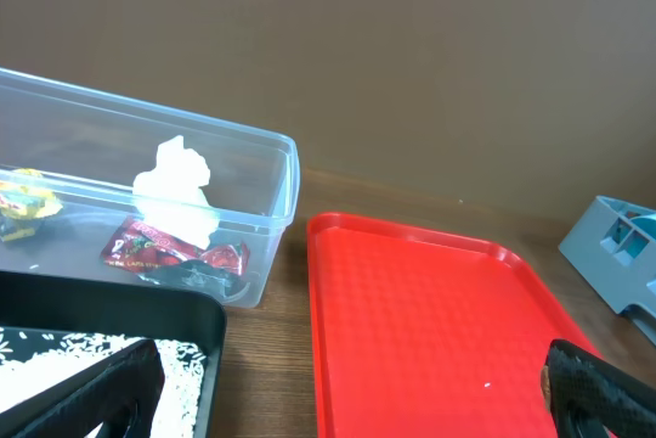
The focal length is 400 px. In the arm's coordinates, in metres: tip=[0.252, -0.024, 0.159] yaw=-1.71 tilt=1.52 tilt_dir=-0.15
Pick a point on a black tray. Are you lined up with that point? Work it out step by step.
Black tray: at (28, 302)
Where the gripper would land if lowered vertically: below the image
Offset right in the image ≈ -0.175 m
Offset up in the image ≈ 0.127 m
Image right, in the arm's axes = (cos(yaw), sin(yaw)) = (cos(-1.71), sin(-1.71)) = (-0.139, -0.990)
Image up, in the arm's axes = (-sin(yaw), cos(yaw)) = (0.990, -0.139)
Move = offset right × image right + offset up × image up = -0.175 × (-0.139, -0.990) + 0.127 × (0.990, -0.139) = (0.150, 0.156) m
Goal = tip + move = (0.252, -0.024) + (0.150, 0.156) = (0.402, 0.132) m
Length of the move = √(0.150² + 0.156²) = 0.216 m
Lined up (within 0.02 m)? 0.216 ≥ 0.02, so no
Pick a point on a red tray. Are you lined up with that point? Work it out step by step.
Red tray: at (441, 318)
Where the gripper would land if lowered vertically: below the image
Offset right in the image ≈ 0.141 m
Offset up in the image ≈ 0.233 m
Image right, in the arm's axes = (cos(yaw), sin(yaw)) = (cos(-1.71), sin(-1.71)) = (-0.139, -0.990)
Image up, in the arm's axes = (-sin(yaw), cos(yaw)) = (0.990, -0.139)
Move = offset right × image right + offset up × image up = 0.141 × (-0.139, -0.990) + 0.233 × (0.990, -0.139) = (0.211, -0.172) m
Goal = tip + move = (0.252, -0.024) + (0.211, -0.172) = (0.463, -0.196) m
Length of the move = √(0.211² + (-0.172)²) = 0.272 m
Lined up (within 0.02 m)? 0.272 ≥ 0.02, so no
